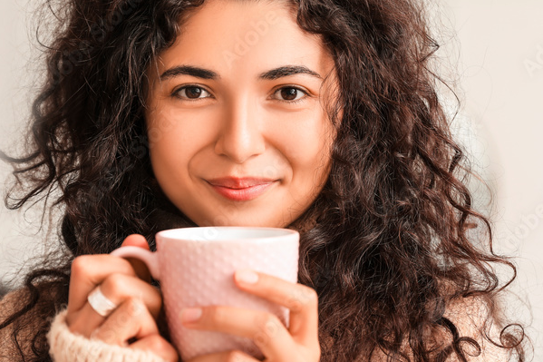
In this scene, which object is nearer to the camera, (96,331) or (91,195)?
(96,331)

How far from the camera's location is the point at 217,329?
1.99 feet

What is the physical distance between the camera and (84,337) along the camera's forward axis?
2.23ft

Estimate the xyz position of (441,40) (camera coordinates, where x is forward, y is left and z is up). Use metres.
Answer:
(1.32, -0.32, 0.27)

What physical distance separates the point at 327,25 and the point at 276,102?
131 millimetres

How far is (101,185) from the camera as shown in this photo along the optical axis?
0.99 meters

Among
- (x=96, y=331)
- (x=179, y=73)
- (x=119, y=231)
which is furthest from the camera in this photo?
(x=119, y=231)

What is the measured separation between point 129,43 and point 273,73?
0.71 ft

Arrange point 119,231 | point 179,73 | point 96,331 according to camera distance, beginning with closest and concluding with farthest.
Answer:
point 96,331
point 179,73
point 119,231

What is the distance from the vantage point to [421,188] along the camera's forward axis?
998 millimetres

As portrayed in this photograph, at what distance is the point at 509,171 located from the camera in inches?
119

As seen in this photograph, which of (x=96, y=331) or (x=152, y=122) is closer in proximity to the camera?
(x=96, y=331)

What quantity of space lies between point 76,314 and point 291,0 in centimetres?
46

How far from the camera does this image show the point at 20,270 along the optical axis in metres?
1.11

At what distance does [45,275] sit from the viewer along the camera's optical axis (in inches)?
39.7

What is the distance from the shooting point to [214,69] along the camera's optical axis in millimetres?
831

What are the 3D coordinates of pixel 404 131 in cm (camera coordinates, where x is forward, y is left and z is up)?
(98, -19, 7)

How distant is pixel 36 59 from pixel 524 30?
2.38 meters

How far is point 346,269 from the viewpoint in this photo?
0.93 meters

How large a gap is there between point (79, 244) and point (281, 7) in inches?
16.9

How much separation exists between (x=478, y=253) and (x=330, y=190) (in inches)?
9.4

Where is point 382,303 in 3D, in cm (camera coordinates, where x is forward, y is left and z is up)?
(95, -15, -17)

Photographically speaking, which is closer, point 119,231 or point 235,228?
point 235,228
